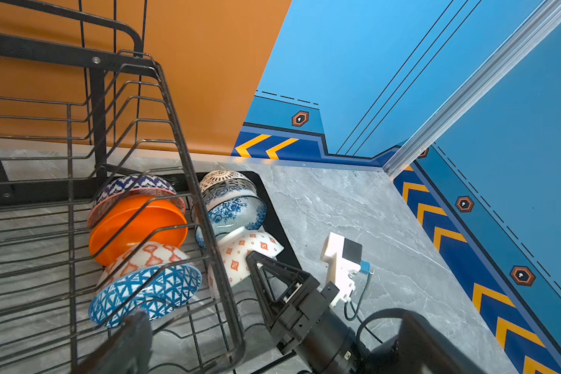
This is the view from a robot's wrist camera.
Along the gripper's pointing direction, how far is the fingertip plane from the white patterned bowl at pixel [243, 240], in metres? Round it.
0.21 metres
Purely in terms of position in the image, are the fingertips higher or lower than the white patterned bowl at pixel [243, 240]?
Lower
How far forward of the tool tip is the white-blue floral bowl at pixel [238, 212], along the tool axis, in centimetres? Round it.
33 centimetres
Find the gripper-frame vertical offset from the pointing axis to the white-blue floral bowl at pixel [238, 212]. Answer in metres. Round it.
0.16 metres down
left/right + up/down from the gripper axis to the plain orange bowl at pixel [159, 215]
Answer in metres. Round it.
0.14 metres left; 0.09 metres down
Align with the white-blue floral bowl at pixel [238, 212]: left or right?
Left
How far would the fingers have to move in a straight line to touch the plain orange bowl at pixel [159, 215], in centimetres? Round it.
27 centimetres
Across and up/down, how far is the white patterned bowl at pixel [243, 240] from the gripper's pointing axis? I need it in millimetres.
40 millimetres left; 131 millimetres down
